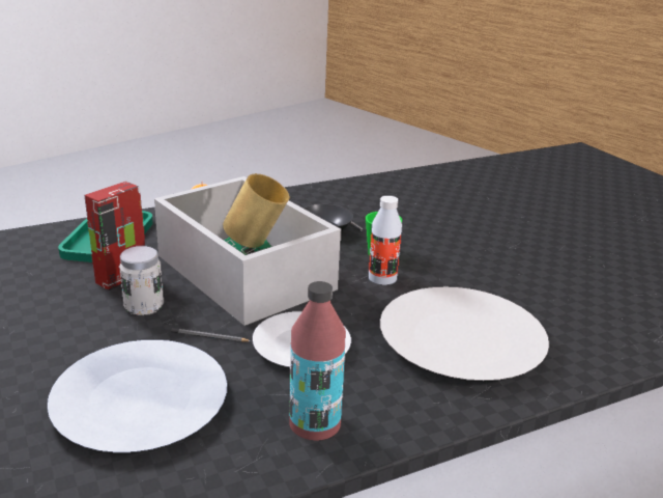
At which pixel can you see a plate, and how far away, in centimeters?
[464, 333], 115.7 centimeters

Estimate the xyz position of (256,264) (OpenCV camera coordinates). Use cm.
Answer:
(-12.0, 2.4, 112.2)

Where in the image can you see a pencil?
[208, 335]

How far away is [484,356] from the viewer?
110.3cm

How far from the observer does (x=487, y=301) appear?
122.8cm

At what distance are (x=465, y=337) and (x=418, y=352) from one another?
9.8cm

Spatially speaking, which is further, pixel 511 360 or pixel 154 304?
pixel 154 304

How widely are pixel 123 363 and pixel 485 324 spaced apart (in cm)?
58.4

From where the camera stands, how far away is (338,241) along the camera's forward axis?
1226 millimetres

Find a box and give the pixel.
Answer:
[113,228]

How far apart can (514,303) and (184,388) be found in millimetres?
598

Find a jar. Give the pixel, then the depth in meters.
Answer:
[141,280], 1.132 meters

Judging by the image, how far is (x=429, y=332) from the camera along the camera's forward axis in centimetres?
115.5

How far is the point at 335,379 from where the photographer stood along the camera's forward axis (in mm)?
890

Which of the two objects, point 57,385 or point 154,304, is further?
point 154,304

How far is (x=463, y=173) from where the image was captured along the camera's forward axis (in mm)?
1818

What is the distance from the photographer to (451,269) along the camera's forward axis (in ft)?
4.46

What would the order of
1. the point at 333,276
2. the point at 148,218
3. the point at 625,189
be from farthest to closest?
the point at 625,189
the point at 148,218
the point at 333,276

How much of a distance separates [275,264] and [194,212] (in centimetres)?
28.8

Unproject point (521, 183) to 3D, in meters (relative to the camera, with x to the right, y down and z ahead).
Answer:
(0.471, -0.163, 1.775)

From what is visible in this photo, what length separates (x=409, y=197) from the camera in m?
1.67
